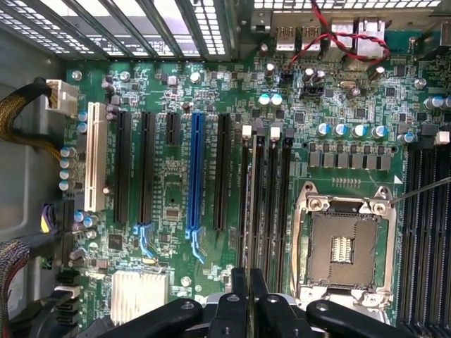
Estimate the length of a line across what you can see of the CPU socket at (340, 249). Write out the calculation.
True size ≈ 7.7 cm
Edges: (292, 246), (393, 254)
Size in the image = sqrt((393 - 292)^2 + (254 - 246)^2) = 101 px
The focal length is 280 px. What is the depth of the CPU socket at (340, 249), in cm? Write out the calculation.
Distance = focal length * true size / size in the image = 280 * 7.7 / 101 = 21.3 cm
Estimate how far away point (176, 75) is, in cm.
22.5
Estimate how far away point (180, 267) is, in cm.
22.8
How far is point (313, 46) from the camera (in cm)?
19.8
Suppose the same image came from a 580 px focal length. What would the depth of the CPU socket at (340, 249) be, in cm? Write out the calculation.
Distance = focal length * true size / size in the image = 580 * 7.7 / 101 = 44.2 cm
